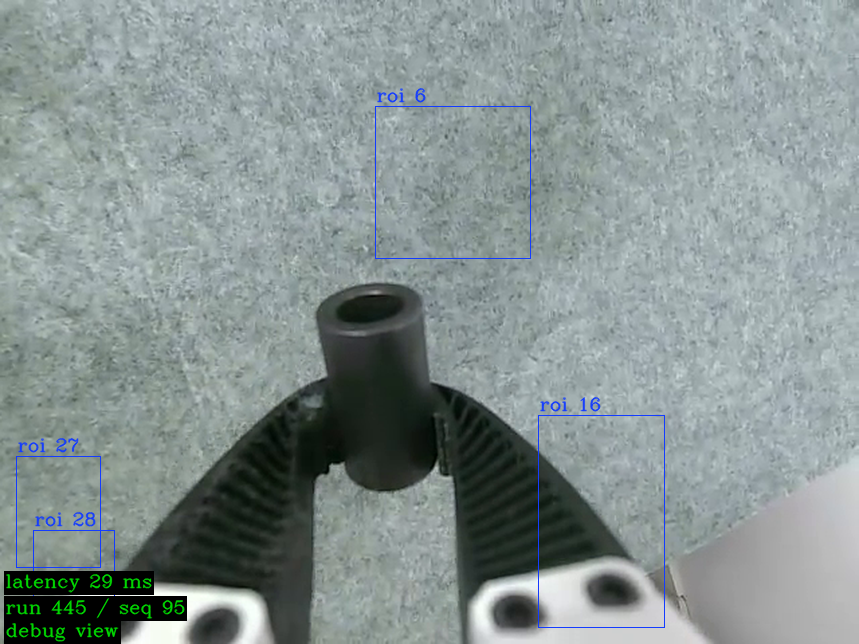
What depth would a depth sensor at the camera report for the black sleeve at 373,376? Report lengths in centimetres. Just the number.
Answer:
11.4
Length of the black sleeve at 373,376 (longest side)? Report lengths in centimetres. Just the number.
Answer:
4.4
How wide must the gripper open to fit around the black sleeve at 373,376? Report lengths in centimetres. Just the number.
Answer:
2.1
